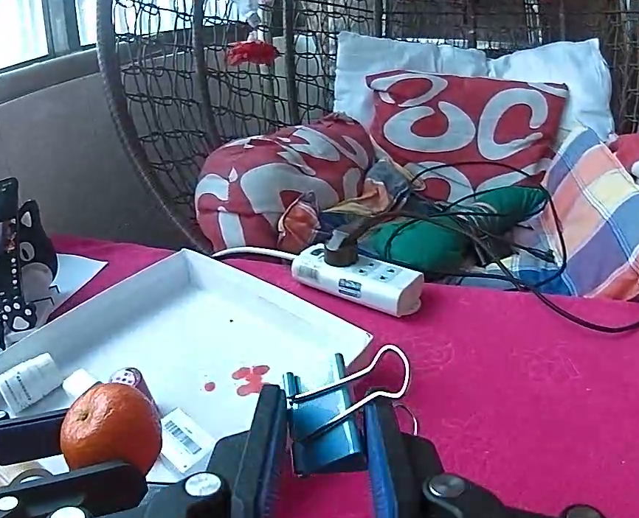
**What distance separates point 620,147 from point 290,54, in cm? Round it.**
63 cm

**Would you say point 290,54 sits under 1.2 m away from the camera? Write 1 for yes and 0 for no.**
1

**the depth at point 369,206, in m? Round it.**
0.67 m

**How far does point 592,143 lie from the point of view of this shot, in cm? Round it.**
56 cm

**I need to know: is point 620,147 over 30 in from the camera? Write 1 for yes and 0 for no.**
0

